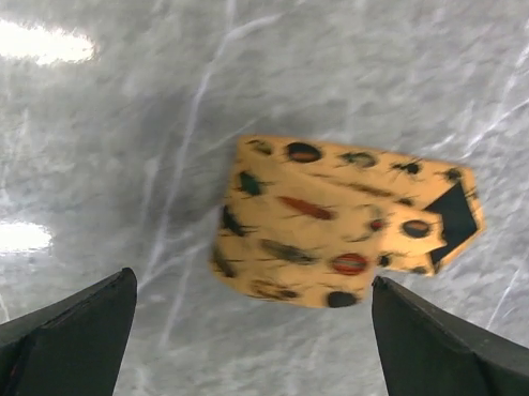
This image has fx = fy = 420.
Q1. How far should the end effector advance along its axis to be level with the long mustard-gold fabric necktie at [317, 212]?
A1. Close to 0.043 meters.

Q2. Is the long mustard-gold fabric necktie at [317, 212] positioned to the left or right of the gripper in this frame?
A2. I'd say right.

